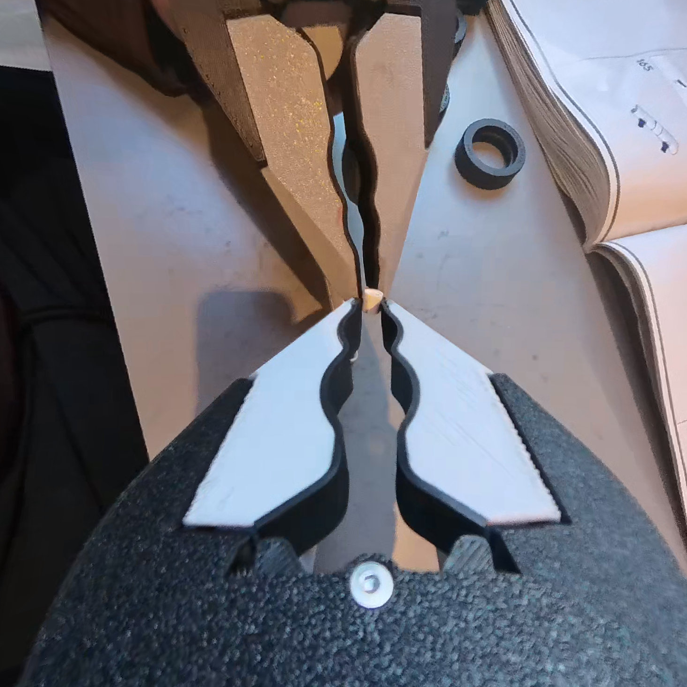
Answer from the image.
> From the spot at 316,300, how far is the spot at 479,286? I need it in centimetres. Return JSON.
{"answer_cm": 9.9}
> How far is the spot at 389,40 from where the picture was taken? I need it in centimetres. Return JSON.
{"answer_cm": 12.6}
> How much distance lies between the spot at 149,514 and the spot at 24,596, point to point? I need it in centimetres. Return JSON.
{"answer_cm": 25.6}
> Say the depth of the spot at 316,300. I need it in centimetres. Return JSON.
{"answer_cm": 21.0}
